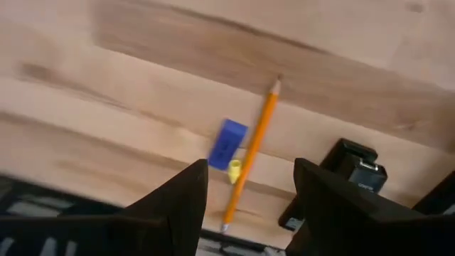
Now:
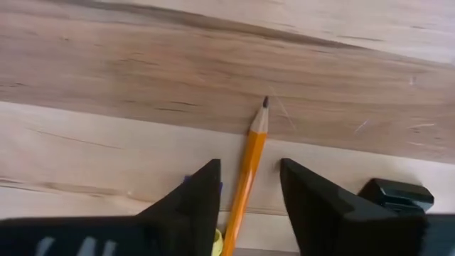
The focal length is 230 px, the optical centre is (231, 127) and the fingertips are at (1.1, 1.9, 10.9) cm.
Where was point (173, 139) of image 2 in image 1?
[223, 93]
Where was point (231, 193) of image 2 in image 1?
[250, 136]
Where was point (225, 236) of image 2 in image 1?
[243, 167]
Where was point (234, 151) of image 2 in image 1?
[256, 106]
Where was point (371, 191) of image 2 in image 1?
[339, 146]
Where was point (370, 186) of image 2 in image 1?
[339, 142]
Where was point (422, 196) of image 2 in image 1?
[369, 152]
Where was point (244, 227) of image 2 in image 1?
[256, 164]
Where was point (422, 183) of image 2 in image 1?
[371, 145]
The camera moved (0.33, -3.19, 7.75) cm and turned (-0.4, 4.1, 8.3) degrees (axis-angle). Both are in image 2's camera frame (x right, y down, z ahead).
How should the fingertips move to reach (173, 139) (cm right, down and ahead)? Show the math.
In image 1: (223, 93)
Lens distortion: small
Without the rotation = (223, 93) rotated by (0.4, -4.1, -8.3) degrees = (202, 94)
Shift in y = 94 - 139 = -45 px
Pixels from centre = 94 - 127 = -33 px
Depth = (focal length * move down - pixels from centre * move ahead) / shift = (230 * (-3.19) - (-33) * 7.75) / (-45) = (-733.7 - (-255.75)) / (-45) = -477.95 / (-45) = 10.6 cm
Right of the camera = (x - centre x) * depth / focal length = (173 - 231) * 10.6 / 230 = -2.7 cm
Down from the camera = (y - centre y) * depth / focal length = (139 - 127) * 10.6 / 230 = 0.6 cm
Offset = (right, down, depth) - fingertips = (-2.7, 0.6, 10.6) - (1.1, 1.9, 10.9) = (-3.8, -1.3, -0.3) cm
Would the fingertips close on that exact spot? maybe
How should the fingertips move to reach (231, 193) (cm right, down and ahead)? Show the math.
In image 1: (250, 136)
Lens distortion: small
Without the rotation = (250, 136) rotated by (0.4, -4.1, -8.3) degrees = (235, 133)
Shift in y = 133 - 193 = -60 px
Pixels from centre = 133 - 127 = 6 px
Depth = (focal length * move down - pixels from centre * move ahead) / shift = (230 * (-3.19) - 6 * 7.75) / (-60) = (-733.7 - 46.5) / (-60) = -780.2 / (-60) = 13.0 cm
Right of the camera = (x - centre x) * depth / focal length = (231 - 231) * 13.0 / 230 = 0.0 cm
Down from the camera = (y - centre y) * depth / focal length = (193 - 127) * 13.0 / 230 = 3.7 cm
Offset = (right, down, depth) - fingertips = (0.0, 3.7, 13.0) - (1.1, 1.9, 10.9) = (-1.1, 1.8, 2.1) cm
Would the fingertips close on that exact spot? no
